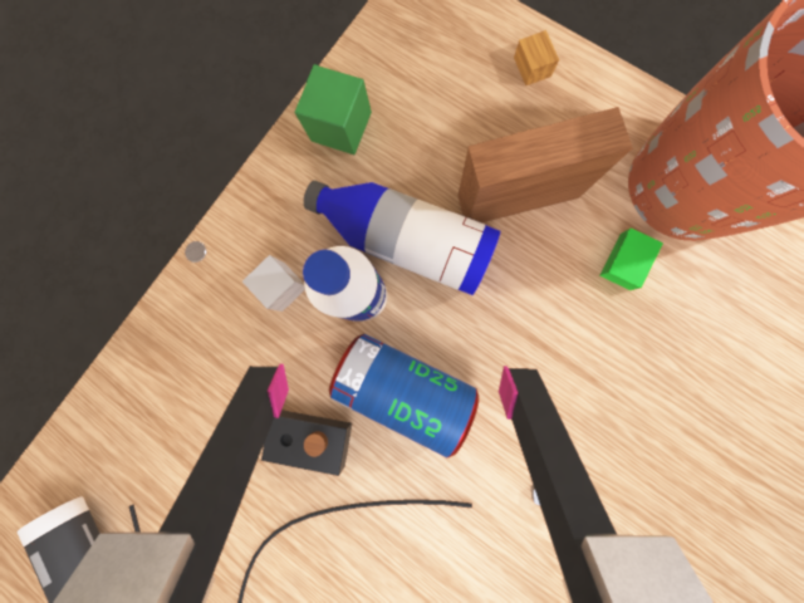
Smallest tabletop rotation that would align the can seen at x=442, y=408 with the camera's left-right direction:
26°
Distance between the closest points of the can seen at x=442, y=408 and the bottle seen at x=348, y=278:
1.4 cm
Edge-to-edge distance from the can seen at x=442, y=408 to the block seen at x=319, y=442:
2.2 cm
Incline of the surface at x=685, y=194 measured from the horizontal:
87°
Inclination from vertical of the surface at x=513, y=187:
0°
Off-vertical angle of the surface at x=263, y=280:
90°
